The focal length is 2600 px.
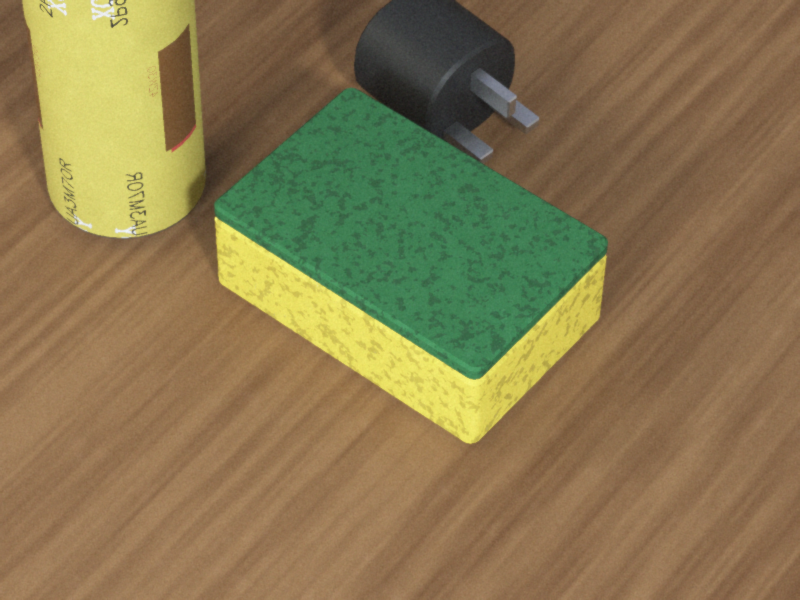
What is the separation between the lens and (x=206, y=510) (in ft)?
2.603

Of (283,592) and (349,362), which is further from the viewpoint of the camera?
(349,362)

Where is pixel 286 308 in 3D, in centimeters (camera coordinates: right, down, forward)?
(-3.6, 0.3, 83.0)

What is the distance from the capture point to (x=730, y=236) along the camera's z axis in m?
0.867

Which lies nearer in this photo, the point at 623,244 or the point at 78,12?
the point at 78,12

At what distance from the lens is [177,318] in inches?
33.13

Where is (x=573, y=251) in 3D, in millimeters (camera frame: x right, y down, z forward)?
(54, -15, 810)

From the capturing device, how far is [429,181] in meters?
0.828

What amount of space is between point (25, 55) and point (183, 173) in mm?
103

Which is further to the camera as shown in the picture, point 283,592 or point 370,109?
point 370,109

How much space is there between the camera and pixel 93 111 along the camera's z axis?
2.661ft

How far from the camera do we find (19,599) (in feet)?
2.532

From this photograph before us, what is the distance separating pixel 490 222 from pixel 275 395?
8.7 cm

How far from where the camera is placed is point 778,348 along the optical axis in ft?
2.746

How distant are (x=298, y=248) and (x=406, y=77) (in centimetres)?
9.1

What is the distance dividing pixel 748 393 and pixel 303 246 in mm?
149

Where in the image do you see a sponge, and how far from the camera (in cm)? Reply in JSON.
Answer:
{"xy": [410, 262], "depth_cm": 80.6}

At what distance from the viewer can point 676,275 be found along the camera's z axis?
856 mm
